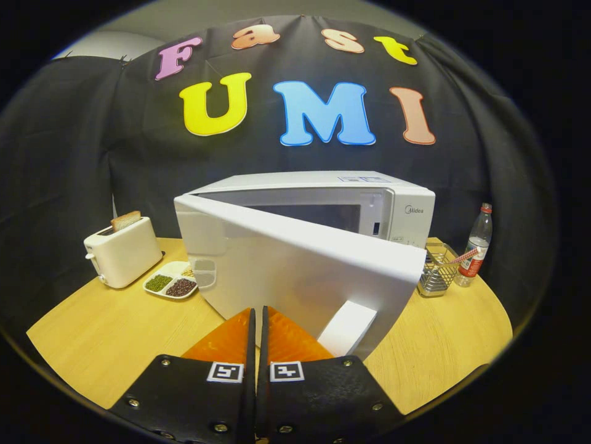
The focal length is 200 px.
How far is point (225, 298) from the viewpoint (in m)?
0.244

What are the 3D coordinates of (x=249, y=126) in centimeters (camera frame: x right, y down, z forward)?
(-15.1, -39.6, 63.4)

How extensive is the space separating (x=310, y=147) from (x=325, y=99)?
0.224m

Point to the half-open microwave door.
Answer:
[293, 265]

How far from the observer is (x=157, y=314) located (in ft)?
0.975

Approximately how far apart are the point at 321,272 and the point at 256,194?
18.6 cm

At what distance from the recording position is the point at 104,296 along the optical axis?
30.5cm

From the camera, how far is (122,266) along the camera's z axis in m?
0.361

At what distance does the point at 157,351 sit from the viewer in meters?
0.205

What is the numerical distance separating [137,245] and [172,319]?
27.8 centimetres

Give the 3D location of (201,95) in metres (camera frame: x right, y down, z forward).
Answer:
(-0.339, -0.585, 0.585)

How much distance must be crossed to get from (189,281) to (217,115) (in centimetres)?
66.2

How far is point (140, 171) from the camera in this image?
65.3 cm

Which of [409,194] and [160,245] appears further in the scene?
[160,245]

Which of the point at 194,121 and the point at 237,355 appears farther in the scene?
the point at 194,121

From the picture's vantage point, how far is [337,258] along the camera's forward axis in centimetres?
11.4

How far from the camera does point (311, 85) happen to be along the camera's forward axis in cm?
57.2

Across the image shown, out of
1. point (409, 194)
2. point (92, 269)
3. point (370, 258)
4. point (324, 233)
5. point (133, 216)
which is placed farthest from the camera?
point (92, 269)
